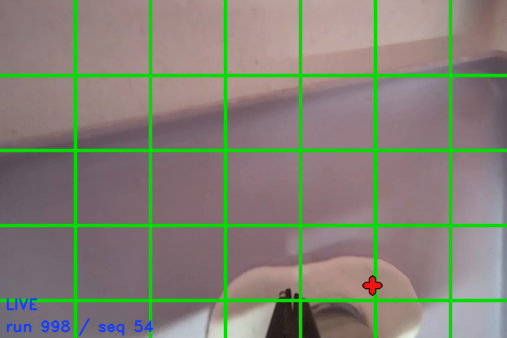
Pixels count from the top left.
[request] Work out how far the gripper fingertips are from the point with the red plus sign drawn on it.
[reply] approx. 59 mm
